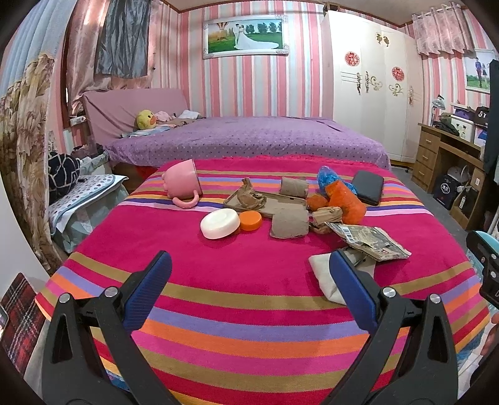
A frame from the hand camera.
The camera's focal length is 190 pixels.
Query: After mirroring the image left-to-right, would the white round lid at <220, 223> sit to the right or left of the printed foil wrapper?
Result: right
Query: To crop this photo so the tipped pink mug stays in but the printed foil wrapper is cut off, which side should I trim from, right or left?
Result: right
Query: To push the crumpled white tissue closer to the white round lid at <220, 223>, which way in the camera image should the gripper shove it, left or right?
Result: left
